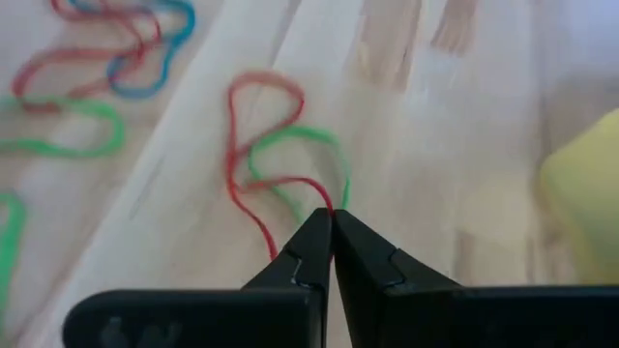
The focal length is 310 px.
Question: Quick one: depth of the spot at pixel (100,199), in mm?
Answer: 153

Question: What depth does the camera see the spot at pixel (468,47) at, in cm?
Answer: 23.1

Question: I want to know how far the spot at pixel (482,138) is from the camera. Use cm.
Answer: 20.2

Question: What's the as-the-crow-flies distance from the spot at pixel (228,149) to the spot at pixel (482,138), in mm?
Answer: 159

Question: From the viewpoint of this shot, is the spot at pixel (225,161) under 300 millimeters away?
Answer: Yes.

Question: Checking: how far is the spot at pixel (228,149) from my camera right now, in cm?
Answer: 17.3

